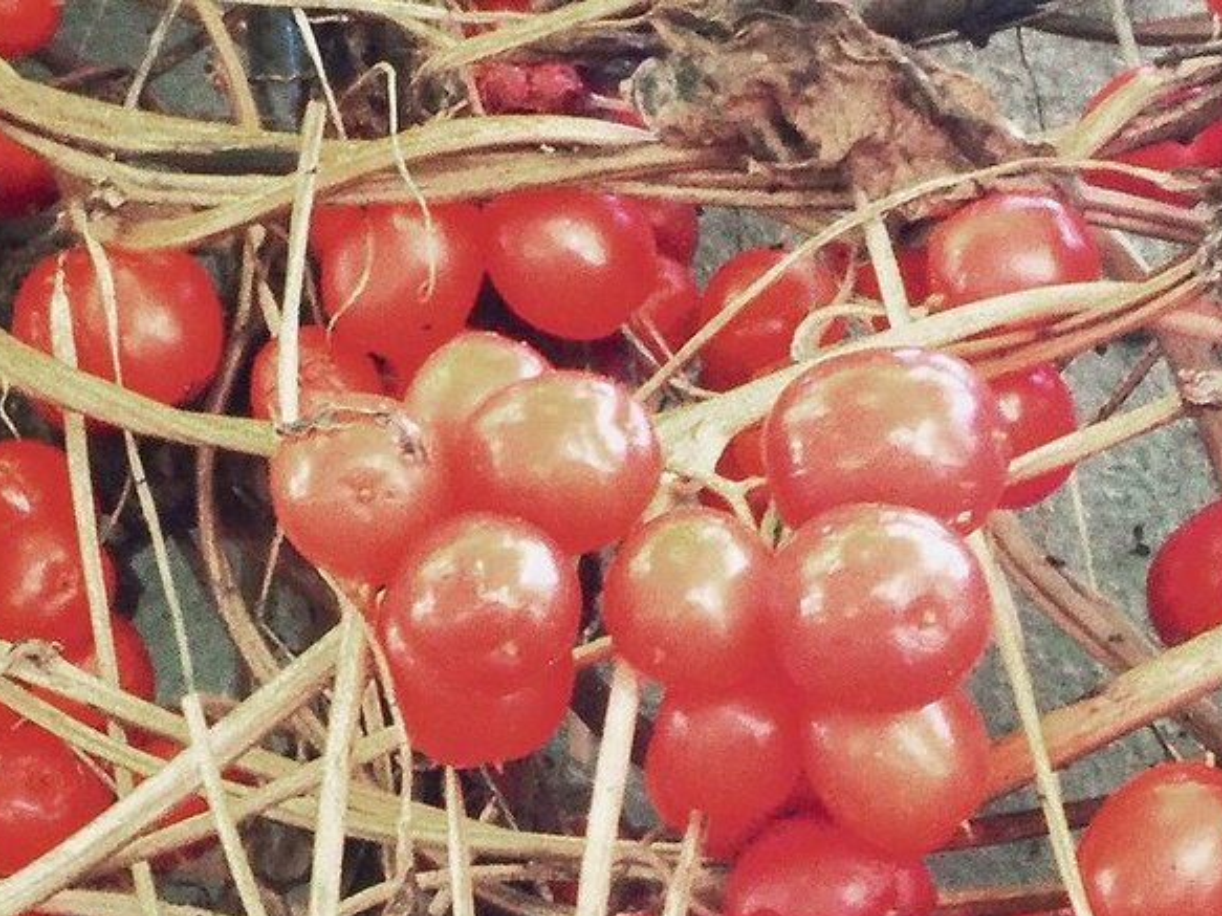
[INFO] the spot at (615, 227) → the ripe red fruit at (887, 439) length (cm): 4.2
[INFO] foreground pick, the spot at (615, 227) vs the ripe red fruit at (887, 439): ripe red fruit at (887, 439)
[INFO] viewer distance to the spot at (413, 573) (cm): 14.1
[INFO] viewer distance to the spot at (606, 426) (cm): 14.4
[INFO] estimated depth of the spot at (118, 183) (cm): 18.7
[INFO] 3D dist the spot at (606, 426) to the spot at (118, 183) (cm): 5.8
